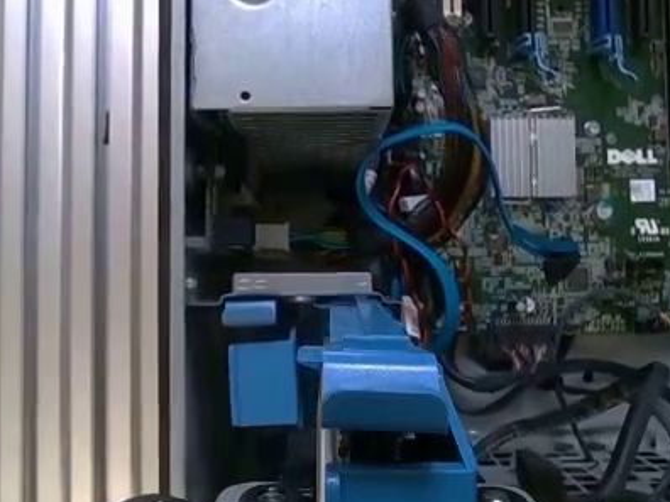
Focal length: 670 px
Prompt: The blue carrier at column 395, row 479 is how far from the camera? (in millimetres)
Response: 104

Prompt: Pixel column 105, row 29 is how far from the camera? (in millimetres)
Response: 370

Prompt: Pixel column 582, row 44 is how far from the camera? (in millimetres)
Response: 356

